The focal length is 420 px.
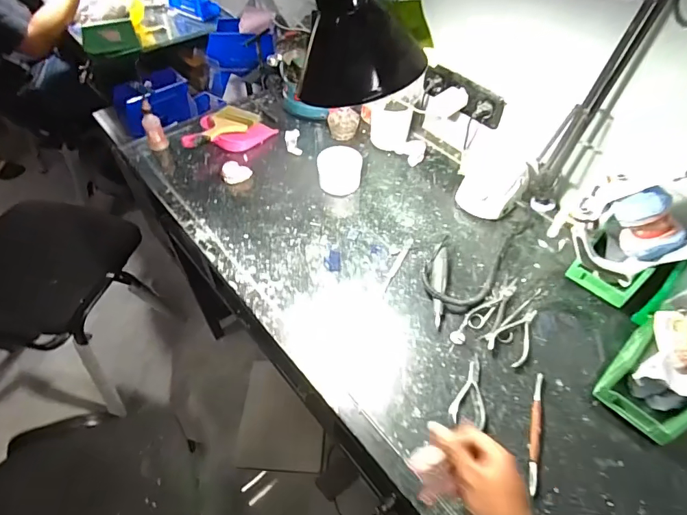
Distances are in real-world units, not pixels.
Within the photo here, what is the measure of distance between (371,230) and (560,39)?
476 mm

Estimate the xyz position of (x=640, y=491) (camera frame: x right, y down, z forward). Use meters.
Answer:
(0.395, 0.312, 0.559)

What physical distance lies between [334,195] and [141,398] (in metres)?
1.03

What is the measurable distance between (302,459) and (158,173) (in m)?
0.93

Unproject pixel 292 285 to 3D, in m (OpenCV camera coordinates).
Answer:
(-0.093, 0.051, 0.762)

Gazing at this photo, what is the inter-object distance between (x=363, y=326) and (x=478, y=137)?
0.56 meters

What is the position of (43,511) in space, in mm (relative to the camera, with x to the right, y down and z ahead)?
(-587, 496, 819)

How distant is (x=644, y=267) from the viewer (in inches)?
27.22

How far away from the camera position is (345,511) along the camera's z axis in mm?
1207

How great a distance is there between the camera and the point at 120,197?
6.090ft

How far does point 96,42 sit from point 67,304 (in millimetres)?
804

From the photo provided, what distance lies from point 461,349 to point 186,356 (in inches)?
44.28

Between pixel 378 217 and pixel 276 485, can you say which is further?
pixel 276 485

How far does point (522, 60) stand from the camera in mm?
842

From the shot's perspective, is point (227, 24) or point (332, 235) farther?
point (227, 24)

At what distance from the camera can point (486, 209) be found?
0.86 metres

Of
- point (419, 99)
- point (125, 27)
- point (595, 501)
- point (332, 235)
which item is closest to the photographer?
point (595, 501)

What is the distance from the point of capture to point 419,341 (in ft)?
2.29

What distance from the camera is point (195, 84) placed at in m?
1.46

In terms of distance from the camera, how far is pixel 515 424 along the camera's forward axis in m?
0.61

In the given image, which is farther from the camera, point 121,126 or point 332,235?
point 121,126

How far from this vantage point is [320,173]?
2.973 ft

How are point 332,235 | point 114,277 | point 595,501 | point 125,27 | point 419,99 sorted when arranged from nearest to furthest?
point 595,501 → point 332,235 → point 419,99 → point 114,277 → point 125,27
